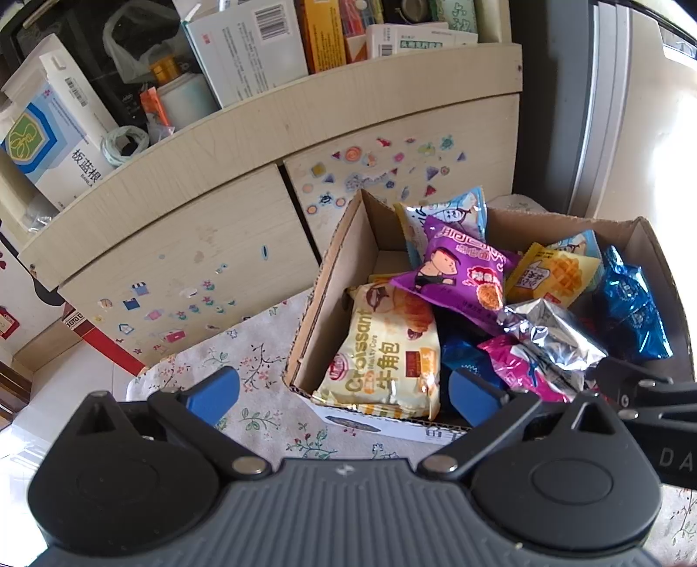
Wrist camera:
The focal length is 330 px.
Verify: the spot at pixel (x=171, y=83) has smaller depth from the camera than the spot at pixel (x=231, y=348). (Y/N)
Y
What is the Euclidean distance between the spot at pixel (x=162, y=352) and the spot at pixel (x=291, y=425), in cm? A rough figure will do.
21 cm
Range to the spot at pixel (x=291, y=425), in cm? A rough figure will do.
26 cm
Tell me the distance between the camera and the spot at pixel (x=162, y=352). (in cm) A rough figure will do.
35 cm
